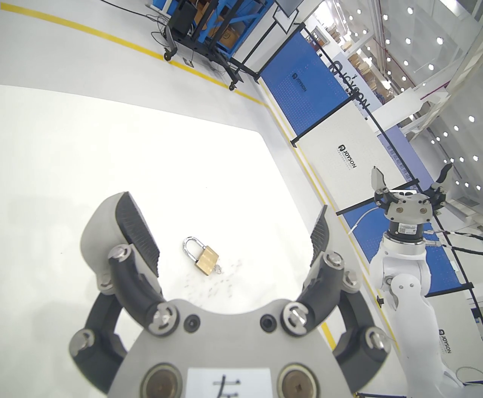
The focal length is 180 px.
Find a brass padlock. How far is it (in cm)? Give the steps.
Pixel: (206, 260)
Edge pixels: (185, 238), (220, 273)
Span in pixels = sqrt((220 - 185)^2 + (273 - 238)^2) = 49 px
True span: about 9.8 cm
Distance from the camera = focal length * true span / span in pixels = 180 * 9.8 / 49 = 36.0 cm
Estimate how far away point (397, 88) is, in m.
4.772
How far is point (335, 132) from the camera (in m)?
2.514
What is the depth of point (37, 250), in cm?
19.9
